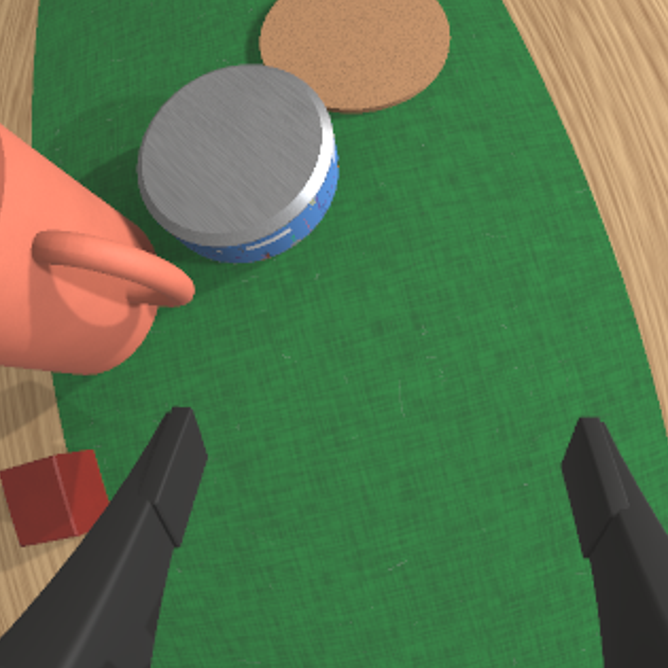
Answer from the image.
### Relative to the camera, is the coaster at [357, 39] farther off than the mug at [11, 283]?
yes

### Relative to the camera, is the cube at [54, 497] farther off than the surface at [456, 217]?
no

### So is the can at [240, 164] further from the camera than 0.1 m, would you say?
yes

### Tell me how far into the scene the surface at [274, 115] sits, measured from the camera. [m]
0.201 m

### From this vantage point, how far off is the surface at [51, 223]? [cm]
14.6 cm

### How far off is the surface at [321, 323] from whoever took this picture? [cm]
22.4 cm

